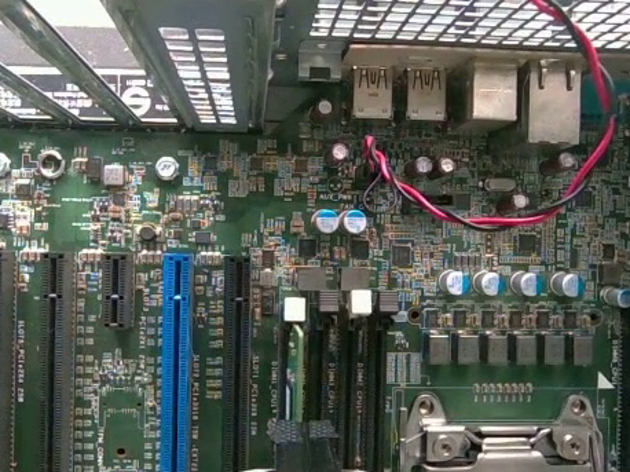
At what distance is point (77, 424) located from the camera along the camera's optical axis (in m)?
0.185

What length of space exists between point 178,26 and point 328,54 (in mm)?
80

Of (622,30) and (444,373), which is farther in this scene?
(444,373)

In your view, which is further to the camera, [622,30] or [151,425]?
[151,425]

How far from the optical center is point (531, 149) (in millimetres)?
186

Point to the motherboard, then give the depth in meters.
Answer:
(113, 241), 0.186 meters

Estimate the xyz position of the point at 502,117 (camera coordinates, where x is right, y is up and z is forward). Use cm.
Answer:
(5.8, 3.7, 17.3)

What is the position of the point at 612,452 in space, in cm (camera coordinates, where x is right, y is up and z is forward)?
(11.0, -8.0, 20.7)

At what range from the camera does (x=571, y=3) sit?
13.5 cm

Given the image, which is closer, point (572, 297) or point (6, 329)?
point (6, 329)

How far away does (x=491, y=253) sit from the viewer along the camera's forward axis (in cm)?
20.2

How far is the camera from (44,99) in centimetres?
15.3

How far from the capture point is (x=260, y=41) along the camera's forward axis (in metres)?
0.103

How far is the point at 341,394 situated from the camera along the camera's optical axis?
193 millimetres

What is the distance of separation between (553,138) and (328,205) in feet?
0.248

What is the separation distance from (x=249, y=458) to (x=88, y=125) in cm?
13.0

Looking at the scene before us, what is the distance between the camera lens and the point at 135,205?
0.187m

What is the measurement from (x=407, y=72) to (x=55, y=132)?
0.123 meters
